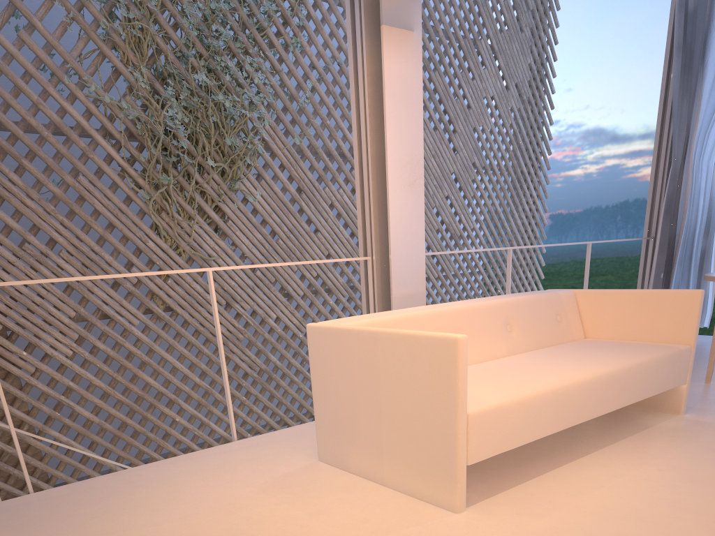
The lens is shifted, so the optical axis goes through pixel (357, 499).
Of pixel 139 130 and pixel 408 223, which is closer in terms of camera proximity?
pixel 408 223

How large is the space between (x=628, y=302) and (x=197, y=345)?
2.18 meters

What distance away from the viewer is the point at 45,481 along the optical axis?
2.80 metres

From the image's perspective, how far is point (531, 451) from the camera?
1.48 metres

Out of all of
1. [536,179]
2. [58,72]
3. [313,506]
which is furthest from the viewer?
[536,179]

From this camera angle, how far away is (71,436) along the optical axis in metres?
4.15

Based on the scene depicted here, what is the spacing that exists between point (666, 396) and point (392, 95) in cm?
118

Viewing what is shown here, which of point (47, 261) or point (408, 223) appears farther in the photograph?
point (47, 261)

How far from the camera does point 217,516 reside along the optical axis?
1219 mm

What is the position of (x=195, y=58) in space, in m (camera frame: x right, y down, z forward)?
(-0.79, -2.16, 2.81)

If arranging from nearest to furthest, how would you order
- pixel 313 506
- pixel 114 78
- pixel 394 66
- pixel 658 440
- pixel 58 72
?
pixel 313 506 → pixel 658 440 → pixel 394 66 → pixel 58 72 → pixel 114 78

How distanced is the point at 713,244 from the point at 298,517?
267 cm

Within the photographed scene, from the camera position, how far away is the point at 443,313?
1494mm

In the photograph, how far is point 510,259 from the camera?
2282 millimetres

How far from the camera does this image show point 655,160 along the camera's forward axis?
2.80m

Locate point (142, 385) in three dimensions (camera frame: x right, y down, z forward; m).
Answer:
(-1.63, -0.86, 4.36)

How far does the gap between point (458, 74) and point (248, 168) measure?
6.36ft

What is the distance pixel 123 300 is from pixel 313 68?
177 cm

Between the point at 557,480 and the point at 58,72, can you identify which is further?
the point at 58,72

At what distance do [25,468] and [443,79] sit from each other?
398cm

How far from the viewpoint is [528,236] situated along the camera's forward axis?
5.22 meters

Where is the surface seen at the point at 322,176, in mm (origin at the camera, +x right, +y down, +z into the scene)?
(-205, -1911, 3408)

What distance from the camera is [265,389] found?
354 cm
